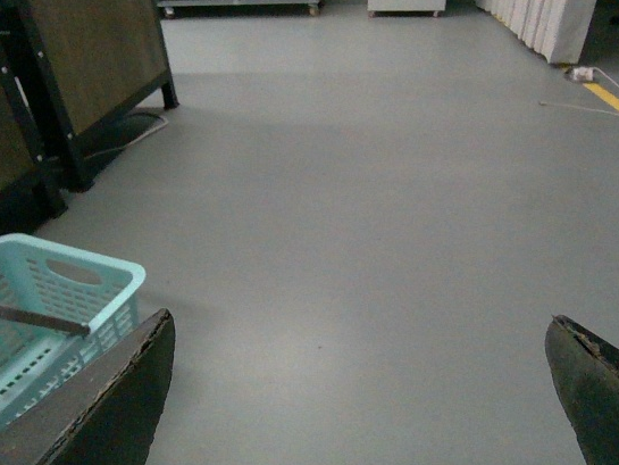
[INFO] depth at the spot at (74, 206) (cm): 122.3
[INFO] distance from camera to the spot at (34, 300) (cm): 77.5
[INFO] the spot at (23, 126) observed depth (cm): 105.4
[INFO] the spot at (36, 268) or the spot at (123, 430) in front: spot at (123, 430)
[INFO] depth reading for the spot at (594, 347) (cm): 8.4
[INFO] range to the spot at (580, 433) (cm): 8.7
